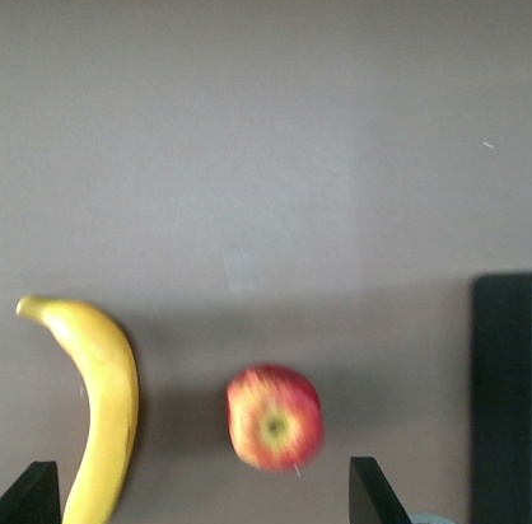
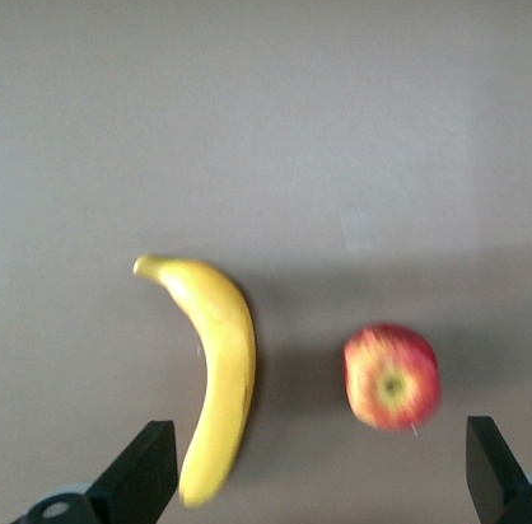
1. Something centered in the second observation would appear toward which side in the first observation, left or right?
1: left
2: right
1
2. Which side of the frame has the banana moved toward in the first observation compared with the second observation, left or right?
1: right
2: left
2
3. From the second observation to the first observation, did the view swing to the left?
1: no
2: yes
1
